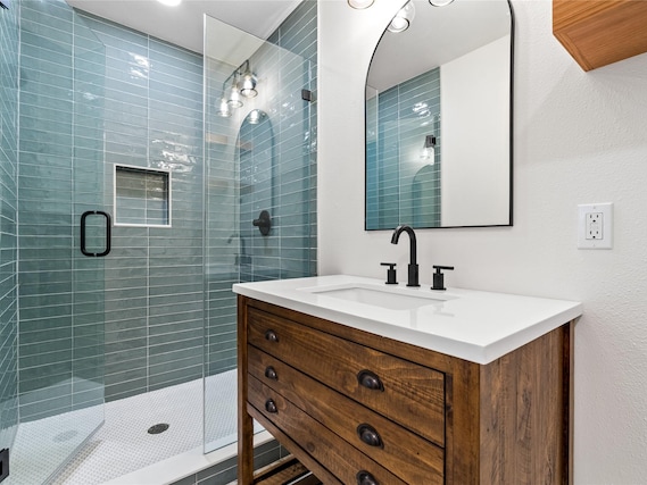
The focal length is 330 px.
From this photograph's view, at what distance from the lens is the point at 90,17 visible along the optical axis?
6.87ft

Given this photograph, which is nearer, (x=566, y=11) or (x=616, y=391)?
(x=566, y=11)

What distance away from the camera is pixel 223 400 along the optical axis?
5.62 feet

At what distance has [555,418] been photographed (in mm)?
864

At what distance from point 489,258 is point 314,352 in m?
0.66

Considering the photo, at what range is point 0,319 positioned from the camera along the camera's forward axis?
4.30ft

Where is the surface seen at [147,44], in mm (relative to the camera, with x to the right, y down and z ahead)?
(-1218, -1367, 2283)

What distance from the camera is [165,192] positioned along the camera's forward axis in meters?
2.35

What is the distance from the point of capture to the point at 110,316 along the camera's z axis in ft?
6.99

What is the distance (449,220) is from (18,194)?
2071 mm

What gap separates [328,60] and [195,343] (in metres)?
2.10

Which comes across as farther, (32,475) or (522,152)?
(32,475)

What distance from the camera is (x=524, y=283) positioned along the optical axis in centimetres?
102

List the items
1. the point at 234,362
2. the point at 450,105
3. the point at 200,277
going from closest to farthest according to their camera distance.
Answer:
the point at 450,105 → the point at 234,362 → the point at 200,277

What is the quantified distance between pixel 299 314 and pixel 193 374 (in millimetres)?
1857

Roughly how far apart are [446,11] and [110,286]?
2.36m

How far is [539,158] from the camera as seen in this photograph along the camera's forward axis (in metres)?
0.99

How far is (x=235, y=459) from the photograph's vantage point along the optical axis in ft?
4.92

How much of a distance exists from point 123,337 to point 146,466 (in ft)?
3.20

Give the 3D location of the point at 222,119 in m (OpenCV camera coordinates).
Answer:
(-0.57, -0.70, 1.87)

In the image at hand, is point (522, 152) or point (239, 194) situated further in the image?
point (239, 194)

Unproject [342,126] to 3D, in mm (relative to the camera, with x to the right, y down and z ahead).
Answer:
(100, -604, 1724)

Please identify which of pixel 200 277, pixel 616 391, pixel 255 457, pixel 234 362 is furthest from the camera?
pixel 200 277
